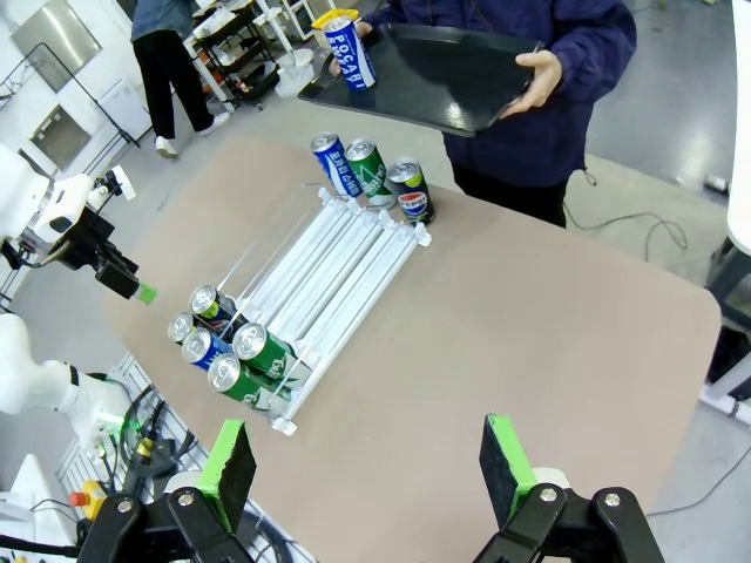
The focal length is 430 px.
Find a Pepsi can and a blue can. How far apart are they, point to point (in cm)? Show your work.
Pepsi can: at (405, 176), depth: about 61.0 cm
Blue can: at (326, 147), depth: about 68.1 cm
Difference across the image: about 14.5 cm
Depth difference = 68.1 - 61.0 = 7.1 cm
Straight-line distance = sqrt(difference across the image^2 + depth difference^2) = sqrt(14.5^2 + 7.1^2) = 16.1 cm
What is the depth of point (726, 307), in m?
1.08
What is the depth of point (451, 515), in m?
0.47
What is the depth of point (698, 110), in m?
1.66
